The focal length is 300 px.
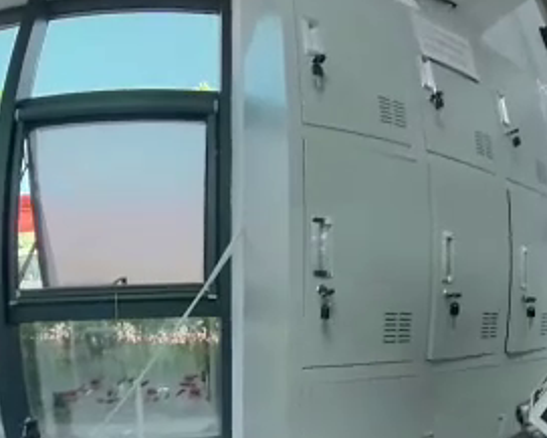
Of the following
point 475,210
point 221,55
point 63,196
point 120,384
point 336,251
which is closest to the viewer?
point 336,251

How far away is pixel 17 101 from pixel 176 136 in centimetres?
76.9

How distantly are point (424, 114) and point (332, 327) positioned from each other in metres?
0.56

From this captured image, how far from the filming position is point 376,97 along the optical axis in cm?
69.7

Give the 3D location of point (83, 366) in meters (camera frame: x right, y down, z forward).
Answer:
(-0.852, 0.605, 1.082)

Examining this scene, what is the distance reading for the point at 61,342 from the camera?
3.547 feet

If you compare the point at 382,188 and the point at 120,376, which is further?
the point at 120,376

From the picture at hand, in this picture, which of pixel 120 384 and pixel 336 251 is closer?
pixel 336 251

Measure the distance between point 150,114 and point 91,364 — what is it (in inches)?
46.23

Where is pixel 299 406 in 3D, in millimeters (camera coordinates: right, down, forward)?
(58, 349, 501)

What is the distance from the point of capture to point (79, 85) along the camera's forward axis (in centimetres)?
135.7

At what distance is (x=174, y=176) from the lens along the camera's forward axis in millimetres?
1392

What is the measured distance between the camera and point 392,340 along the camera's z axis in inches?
23.04

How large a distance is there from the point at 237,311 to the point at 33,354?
0.97 metres

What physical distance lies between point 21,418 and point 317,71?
1.64 meters

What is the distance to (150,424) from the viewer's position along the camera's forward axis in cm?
109.5

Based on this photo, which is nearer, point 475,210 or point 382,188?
point 382,188

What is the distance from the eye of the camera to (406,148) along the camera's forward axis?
69.2 cm

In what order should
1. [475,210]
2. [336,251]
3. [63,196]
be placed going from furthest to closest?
[63,196], [475,210], [336,251]

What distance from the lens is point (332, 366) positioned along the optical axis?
0.54 meters

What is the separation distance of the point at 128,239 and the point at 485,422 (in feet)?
4.84

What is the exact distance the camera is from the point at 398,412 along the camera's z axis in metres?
0.56

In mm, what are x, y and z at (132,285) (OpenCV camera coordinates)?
(-591, 253, 1176)
